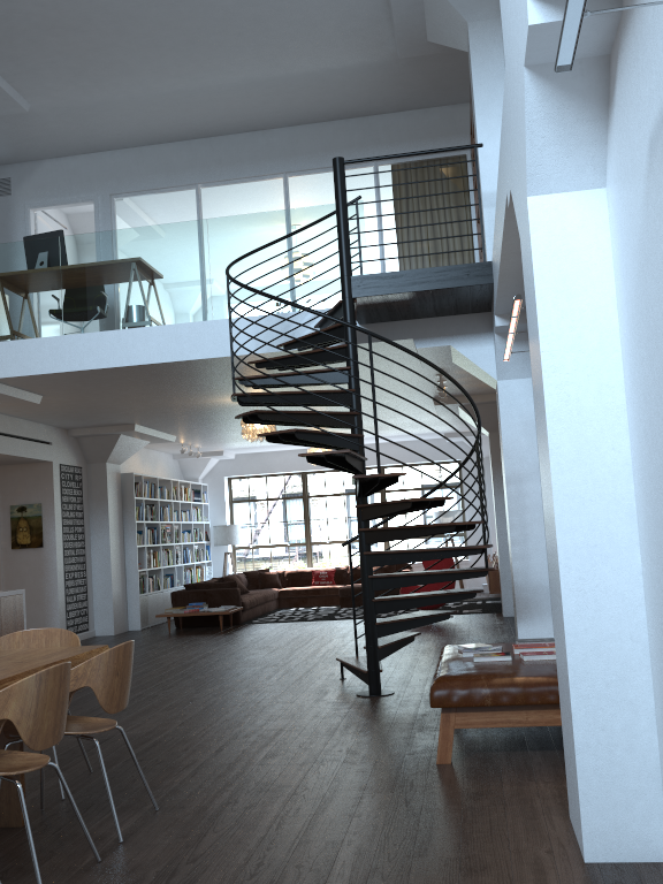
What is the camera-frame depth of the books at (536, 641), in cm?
675.8
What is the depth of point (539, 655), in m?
6.105
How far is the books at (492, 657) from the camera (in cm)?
619.7
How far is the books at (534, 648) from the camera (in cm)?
644.8
